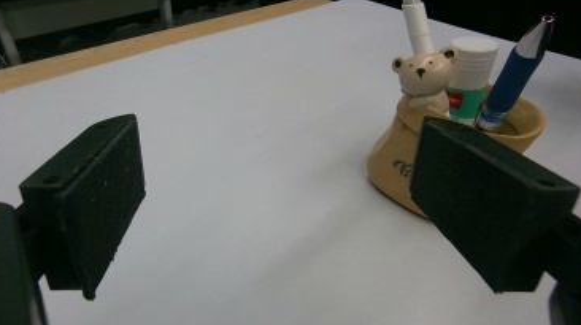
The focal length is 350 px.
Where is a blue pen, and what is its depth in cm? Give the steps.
Pixel: (513, 72)
Edges: (504, 65), (527, 79)
Size in pixels = sqrt((527 - 504)^2 + (79 - 65)^2) = 27 px
Actual size: about 1.1 cm
Distance = focal length * actual size / size in pixels = 350 * 1.1 / 27 = 14.3 cm
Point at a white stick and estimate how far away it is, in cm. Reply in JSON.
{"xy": [418, 24], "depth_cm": 21.8}
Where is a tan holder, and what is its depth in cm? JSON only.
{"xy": [400, 157], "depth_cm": 22.4}
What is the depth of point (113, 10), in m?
1.660
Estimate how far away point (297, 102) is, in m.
0.350
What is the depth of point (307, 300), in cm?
18.6
